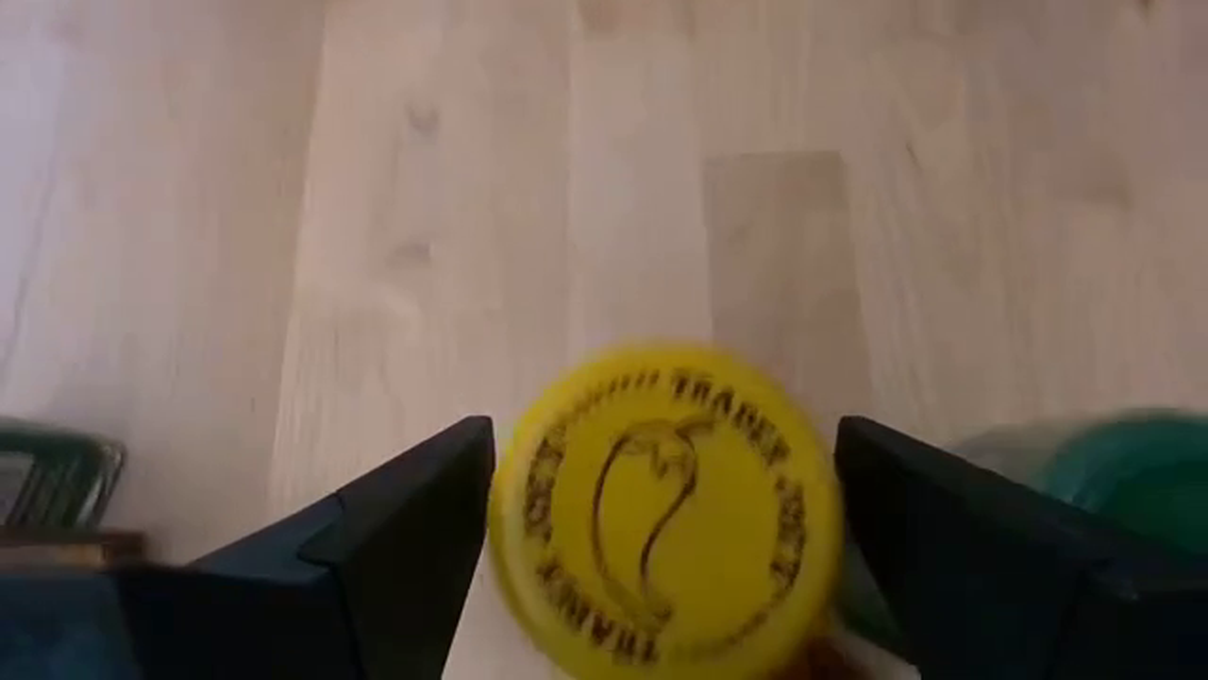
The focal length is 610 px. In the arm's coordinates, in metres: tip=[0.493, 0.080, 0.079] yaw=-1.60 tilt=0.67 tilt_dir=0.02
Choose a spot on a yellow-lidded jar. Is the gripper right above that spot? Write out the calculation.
Yellow-lidded jar: at (659, 509)
Going straight down, the gripper lands at: (665, 453)
Gap right in the image ≈ -0.002 m
Gap up in the image ≈ -0.011 m
Image right, in the arm's axes = (cos(yaw), sin(yaw)) = (cos(-1.60), sin(-1.60)) = (-0.029, -1.000)
Image up, in the arm's axes = (-sin(yaw), cos(yaw)) = (1.000, -0.029)
Move = gap right × image right + gap up × image up = -0.002 × (-0.029, -1.000) + (-0.011) × (1.000, -0.029) = (-0.011, 0.002) m
Target = tip + move = (0.493, 0.080) + (-0.011, 0.002) = (0.482, 0.082) m
Length of the move = √((-0.011)² + 0.002²) = 0.011 m
Lined up (within 0.02 m)? 0.011 < 0.02, so yes
